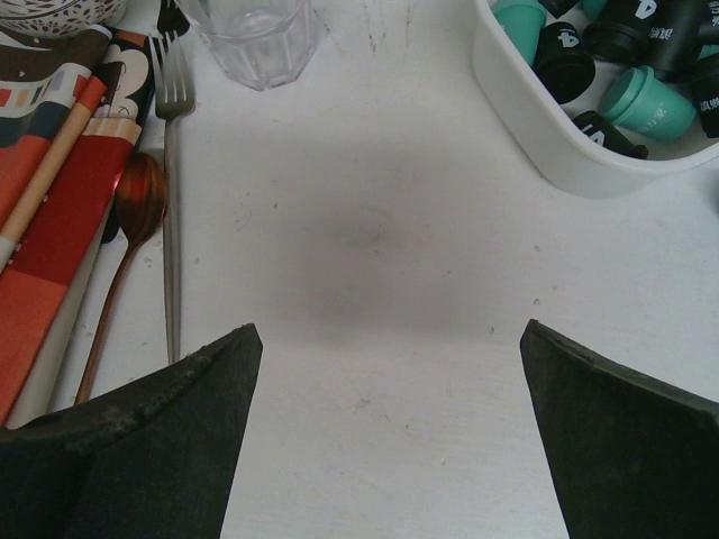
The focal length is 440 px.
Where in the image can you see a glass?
(253, 39)

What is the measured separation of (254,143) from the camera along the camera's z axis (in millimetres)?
286

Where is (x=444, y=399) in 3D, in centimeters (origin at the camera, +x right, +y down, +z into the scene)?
(4.7, 7.1, 24.4)

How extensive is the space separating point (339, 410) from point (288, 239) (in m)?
0.105

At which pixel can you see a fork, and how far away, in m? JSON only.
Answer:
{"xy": [171, 202], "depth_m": 0.274}

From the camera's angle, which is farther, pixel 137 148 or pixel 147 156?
pixel 137 148

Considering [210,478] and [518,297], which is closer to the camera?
[210,478]

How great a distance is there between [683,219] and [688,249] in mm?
19

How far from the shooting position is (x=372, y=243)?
0.266 meters

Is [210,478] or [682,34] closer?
[210,478]

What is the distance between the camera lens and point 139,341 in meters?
0.259

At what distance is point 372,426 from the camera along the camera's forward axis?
0.795ft

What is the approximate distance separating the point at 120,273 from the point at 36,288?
0.142 feet

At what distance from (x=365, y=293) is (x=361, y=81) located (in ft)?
0.472

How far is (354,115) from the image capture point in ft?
0.942

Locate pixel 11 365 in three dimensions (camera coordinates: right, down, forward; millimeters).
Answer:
(-191, 52, 238)

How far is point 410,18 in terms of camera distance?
0.303 metres

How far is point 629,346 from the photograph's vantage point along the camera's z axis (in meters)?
0.246

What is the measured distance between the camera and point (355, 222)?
270 mm
